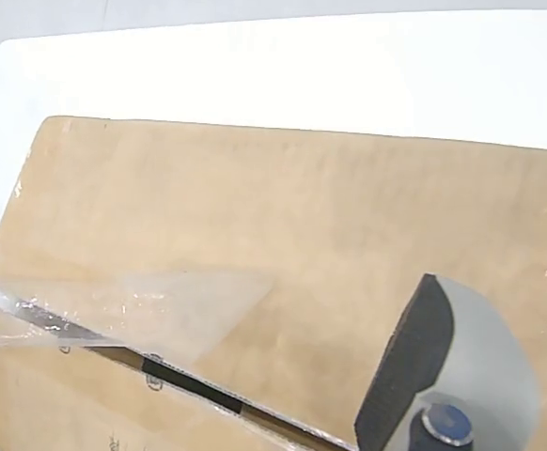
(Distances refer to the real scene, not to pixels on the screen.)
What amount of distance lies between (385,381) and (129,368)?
158 millimetres

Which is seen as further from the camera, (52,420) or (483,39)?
(483,39)

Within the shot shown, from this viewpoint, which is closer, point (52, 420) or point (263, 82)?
point (52, 420)

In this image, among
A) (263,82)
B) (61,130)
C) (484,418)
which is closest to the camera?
(484,418)

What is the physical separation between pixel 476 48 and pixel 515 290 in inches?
9.39

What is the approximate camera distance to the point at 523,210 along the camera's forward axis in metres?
0.173

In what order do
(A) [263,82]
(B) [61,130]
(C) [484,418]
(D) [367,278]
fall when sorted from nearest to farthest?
(C) [484,418] < (D) [367,278] < (B) [61,130] < (A) [263,82]

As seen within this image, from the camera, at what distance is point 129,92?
19.31 inches

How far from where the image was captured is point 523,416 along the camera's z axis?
0.081 m

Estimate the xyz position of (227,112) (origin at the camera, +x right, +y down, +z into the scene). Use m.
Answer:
(-0.046, -0.102, 0.431)

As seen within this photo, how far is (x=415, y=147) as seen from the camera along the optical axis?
0.190 metres

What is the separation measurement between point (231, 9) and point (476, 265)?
1.165m

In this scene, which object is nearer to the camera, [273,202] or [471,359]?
[471,359]

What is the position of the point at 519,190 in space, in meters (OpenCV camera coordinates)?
(0.085, -0.011, 0.174)

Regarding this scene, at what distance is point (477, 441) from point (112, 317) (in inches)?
7.07

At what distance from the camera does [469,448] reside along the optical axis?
0.243 feet

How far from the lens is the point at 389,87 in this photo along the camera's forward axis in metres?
0.369

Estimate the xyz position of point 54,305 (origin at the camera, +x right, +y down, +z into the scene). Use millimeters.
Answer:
(-121, 46, 233)

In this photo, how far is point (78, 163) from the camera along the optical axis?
270mm

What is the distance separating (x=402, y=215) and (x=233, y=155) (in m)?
0.085

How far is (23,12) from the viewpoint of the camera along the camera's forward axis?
151.7 centimetres

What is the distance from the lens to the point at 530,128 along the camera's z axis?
1.065 ft

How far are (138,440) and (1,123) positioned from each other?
54.7cm
